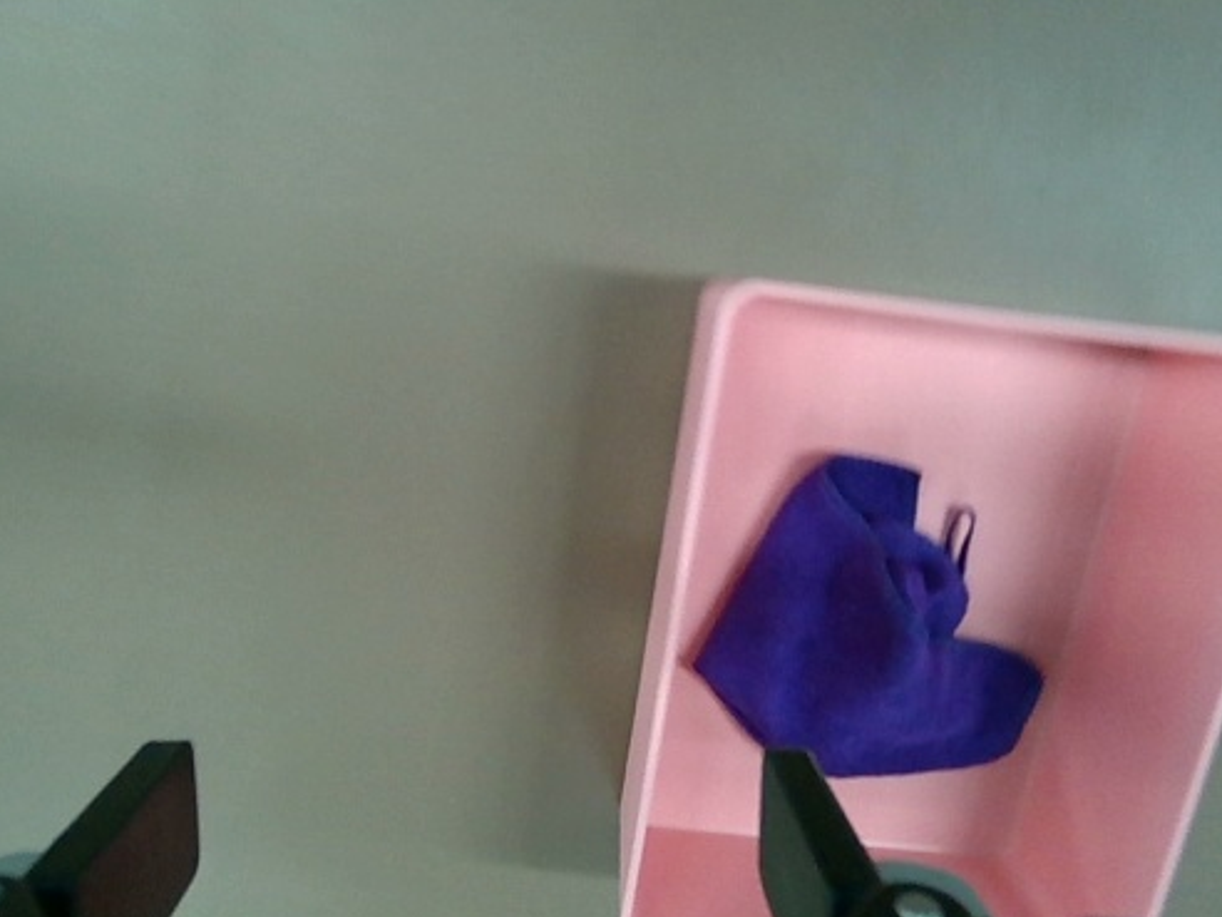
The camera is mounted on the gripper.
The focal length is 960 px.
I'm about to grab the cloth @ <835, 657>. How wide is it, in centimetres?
Close to 13.2 centimetres.
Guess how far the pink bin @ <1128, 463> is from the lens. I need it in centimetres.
It's 47.2 centimetres away.
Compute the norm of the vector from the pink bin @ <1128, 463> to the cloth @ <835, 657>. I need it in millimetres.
Straight line: 174 millimetres.
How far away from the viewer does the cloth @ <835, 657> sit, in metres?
0.472 metres, roughly.
